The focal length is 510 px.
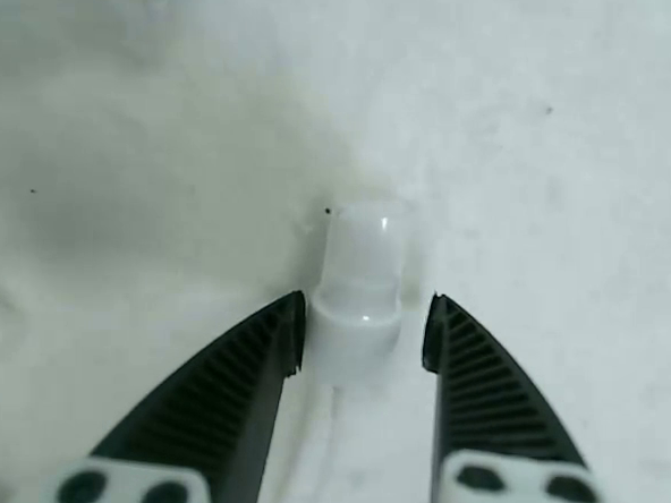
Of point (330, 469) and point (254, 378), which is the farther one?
point (330, 469)

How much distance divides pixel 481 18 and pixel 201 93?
0.061 meters

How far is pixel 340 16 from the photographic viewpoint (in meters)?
0.105

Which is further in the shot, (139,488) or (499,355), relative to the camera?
(499,355)

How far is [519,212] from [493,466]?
63 mm

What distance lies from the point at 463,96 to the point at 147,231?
0.262 feet

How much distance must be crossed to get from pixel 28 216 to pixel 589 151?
132 mm

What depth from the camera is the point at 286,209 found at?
4.80 inches

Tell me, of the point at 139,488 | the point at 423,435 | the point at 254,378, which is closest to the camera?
the point at 139,488

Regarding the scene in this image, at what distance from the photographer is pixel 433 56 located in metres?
0.108

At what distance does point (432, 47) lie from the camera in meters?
0.107

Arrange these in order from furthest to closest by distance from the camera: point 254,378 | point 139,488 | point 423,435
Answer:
point 423,435 → point 254,378 → point 139,488

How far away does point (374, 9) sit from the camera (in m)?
0.105

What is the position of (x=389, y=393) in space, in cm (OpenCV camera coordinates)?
(1.5, 4.0, 14.4)

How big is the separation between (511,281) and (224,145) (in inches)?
3.03

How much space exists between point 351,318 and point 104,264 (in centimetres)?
6.4

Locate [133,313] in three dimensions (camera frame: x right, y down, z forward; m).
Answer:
(-0.053, 0.016, 0.135)

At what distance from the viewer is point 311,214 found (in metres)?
0.122

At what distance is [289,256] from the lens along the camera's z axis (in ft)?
0.417

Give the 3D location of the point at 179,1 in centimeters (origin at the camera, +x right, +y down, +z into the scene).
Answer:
(-3.2, -5.1, 10.5)

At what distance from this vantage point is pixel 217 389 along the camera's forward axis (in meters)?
0.097

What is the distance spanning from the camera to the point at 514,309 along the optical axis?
131 mm

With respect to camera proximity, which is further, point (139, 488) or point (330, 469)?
point (330, 469)
